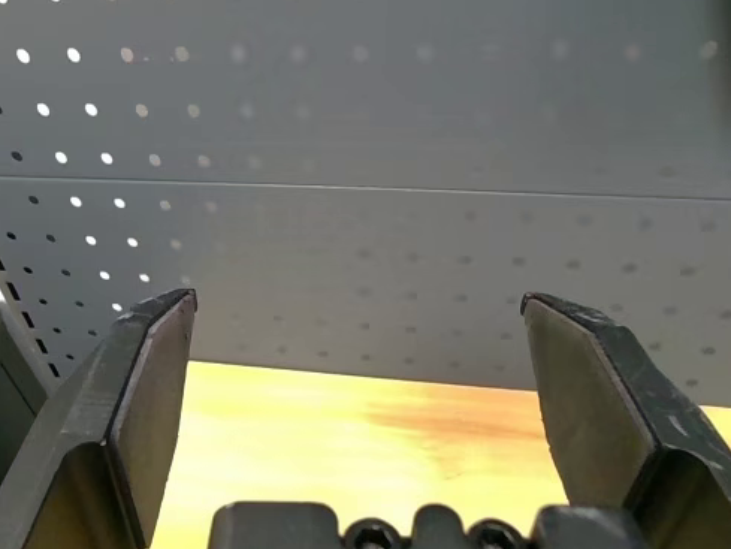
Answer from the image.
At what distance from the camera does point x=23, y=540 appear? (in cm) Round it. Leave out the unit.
6
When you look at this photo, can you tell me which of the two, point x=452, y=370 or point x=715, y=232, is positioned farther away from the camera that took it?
point x=452, y=370
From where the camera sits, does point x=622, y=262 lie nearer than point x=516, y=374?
Yes
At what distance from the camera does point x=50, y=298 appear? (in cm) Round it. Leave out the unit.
33
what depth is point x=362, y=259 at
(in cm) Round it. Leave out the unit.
28
